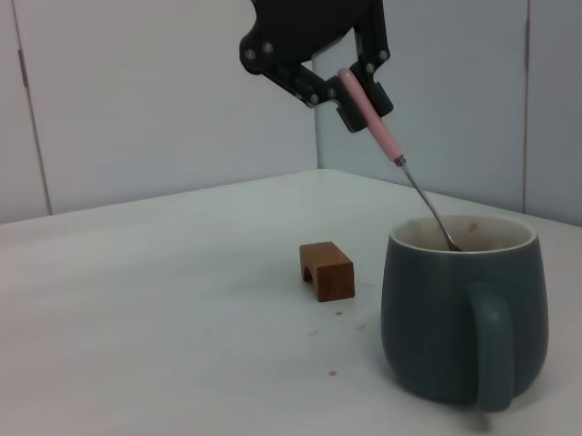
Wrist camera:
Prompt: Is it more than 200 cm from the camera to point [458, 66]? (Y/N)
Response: N

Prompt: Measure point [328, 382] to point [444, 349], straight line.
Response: approx. 8.2 cm

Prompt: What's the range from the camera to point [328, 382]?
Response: approx. 37.9 cm

